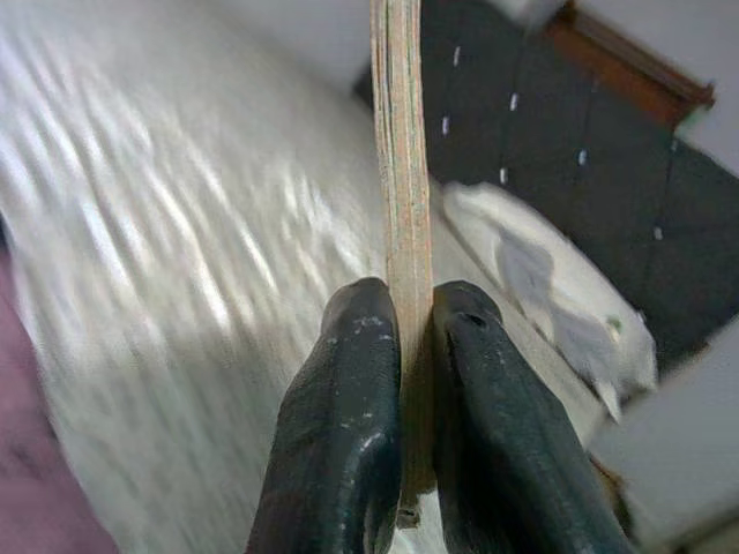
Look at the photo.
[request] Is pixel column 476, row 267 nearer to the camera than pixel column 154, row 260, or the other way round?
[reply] pixel column 154, row 260
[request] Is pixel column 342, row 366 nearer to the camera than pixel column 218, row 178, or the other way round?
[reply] pixel column 342, row 366
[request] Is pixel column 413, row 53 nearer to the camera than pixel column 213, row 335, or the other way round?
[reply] pixel column 413, row 53
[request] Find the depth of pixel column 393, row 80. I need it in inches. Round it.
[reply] ~4 inches
